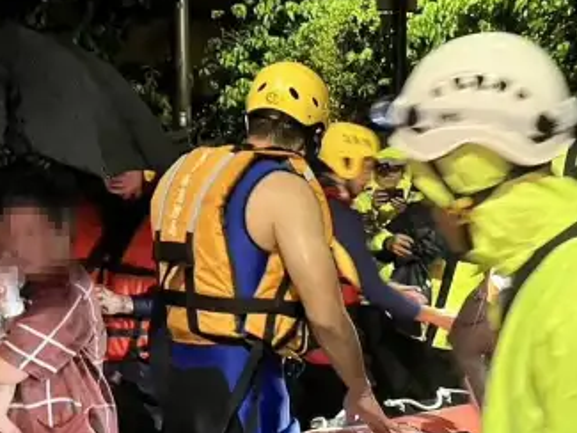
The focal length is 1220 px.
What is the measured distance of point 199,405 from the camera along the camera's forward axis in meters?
3.83

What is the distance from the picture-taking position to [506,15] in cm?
2285

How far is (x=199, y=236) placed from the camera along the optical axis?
3.81m

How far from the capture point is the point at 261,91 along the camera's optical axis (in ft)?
13.1

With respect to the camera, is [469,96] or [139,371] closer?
[469,96]

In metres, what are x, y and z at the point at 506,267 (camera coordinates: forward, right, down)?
(2.27, 0.41, 0.09)

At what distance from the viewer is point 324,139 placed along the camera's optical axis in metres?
6.78

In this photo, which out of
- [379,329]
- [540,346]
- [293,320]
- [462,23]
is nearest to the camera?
[540,346]

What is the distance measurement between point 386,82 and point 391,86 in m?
2.63

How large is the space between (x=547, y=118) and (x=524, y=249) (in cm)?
25

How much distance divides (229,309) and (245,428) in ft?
1.23

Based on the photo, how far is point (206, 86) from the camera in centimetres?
2129

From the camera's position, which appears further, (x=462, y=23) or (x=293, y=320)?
(x=462, y=23)

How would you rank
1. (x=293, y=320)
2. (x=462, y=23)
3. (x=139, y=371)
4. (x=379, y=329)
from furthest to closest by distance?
(x=462, y=23) → (x=379, y=329) → (x=139, y=371) → (x=293, y=320)

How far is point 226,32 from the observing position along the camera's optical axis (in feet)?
69.1

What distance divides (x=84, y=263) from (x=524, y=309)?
2.97 m

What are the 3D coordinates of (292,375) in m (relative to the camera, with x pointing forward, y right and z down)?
(4.18, 0.01, 0.55)

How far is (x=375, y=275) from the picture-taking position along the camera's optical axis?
5342 millimetres

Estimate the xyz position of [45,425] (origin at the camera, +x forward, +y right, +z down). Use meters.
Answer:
(4.13, -0.82, 0.70)

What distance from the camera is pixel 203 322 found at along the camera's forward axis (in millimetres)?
3839

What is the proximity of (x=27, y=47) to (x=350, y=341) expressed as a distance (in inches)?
64.0

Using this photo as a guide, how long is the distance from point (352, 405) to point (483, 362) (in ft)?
3.21
